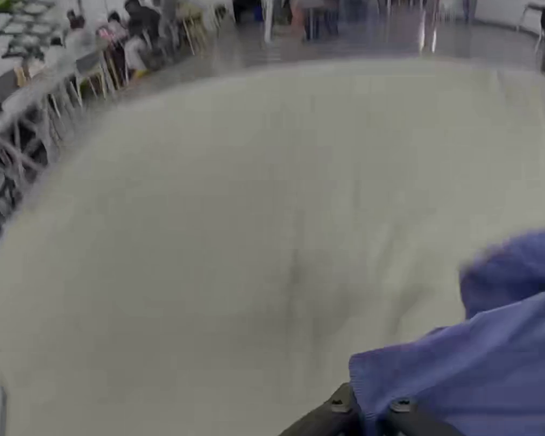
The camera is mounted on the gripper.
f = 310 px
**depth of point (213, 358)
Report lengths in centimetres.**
Around 32.0 cm.

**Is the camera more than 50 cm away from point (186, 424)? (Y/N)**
N

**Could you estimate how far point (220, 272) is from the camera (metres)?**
About 0.405 m.

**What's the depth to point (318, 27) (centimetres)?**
Looks like 371.0 cm.

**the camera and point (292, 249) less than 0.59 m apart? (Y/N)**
Y

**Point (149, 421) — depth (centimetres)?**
It's 28.1 cm away.

